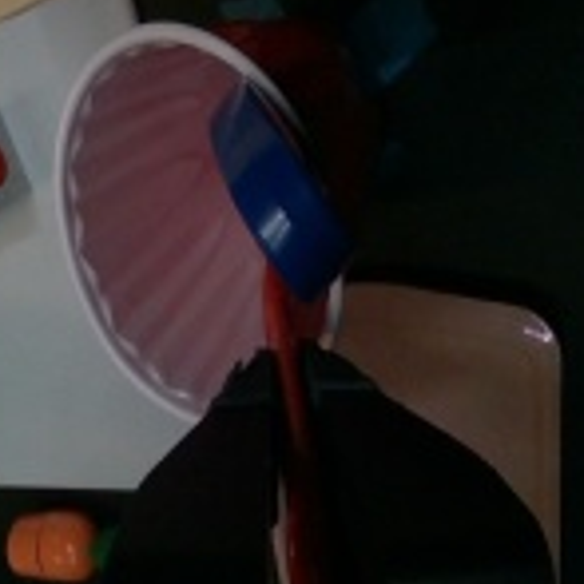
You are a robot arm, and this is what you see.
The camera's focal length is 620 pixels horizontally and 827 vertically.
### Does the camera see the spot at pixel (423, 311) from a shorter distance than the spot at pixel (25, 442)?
Yes.

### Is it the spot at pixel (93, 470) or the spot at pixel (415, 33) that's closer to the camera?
The spot at pixel (415, 33) is closer.

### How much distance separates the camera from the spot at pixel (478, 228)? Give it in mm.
It's about 265 mm away.

